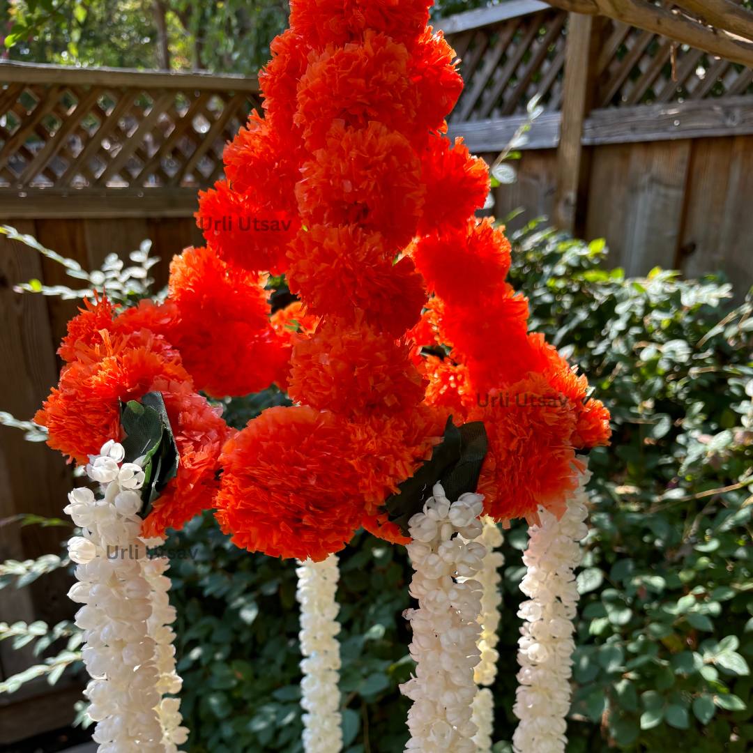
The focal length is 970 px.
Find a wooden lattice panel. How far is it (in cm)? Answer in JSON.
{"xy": [511, 65], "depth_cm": 284.7}
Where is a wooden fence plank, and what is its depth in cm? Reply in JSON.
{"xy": [639, 201], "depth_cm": 250.4}
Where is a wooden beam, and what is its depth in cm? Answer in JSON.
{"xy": [574, 121], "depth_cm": 260.1}
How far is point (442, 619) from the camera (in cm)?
139.7
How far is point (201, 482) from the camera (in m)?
1.388
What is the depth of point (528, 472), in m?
1.390
